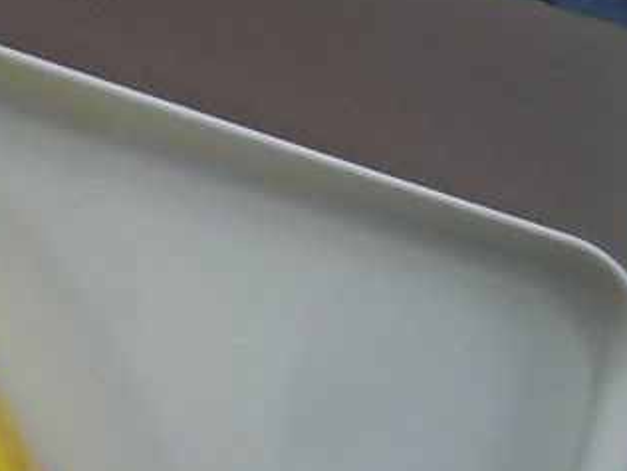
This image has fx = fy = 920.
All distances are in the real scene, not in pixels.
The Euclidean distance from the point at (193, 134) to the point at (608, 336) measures 0.125 m.
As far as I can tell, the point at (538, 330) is 0.260 m from the camera.
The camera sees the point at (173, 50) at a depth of 0.238 m.
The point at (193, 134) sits 0.233 m from the camera.
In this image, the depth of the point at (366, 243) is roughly 0.248 m.
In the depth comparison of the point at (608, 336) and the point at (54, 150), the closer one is the point at (54, 150).
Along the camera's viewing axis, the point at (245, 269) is 0.239 m out.
